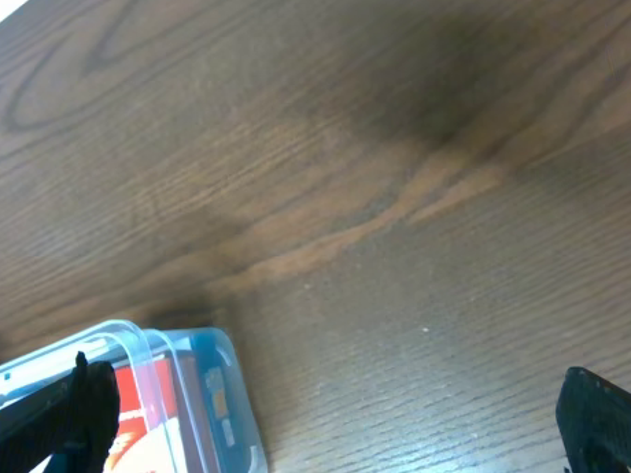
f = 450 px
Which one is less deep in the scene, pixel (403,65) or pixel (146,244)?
Pixel (403,65).

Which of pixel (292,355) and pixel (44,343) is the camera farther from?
Pixel (44,343).

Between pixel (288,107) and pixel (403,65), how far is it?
83 millimeters.

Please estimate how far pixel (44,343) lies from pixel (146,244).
127 millimeters.

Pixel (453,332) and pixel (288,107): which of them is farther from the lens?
Pixel (288,107).

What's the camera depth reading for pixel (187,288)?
328 millimeters.

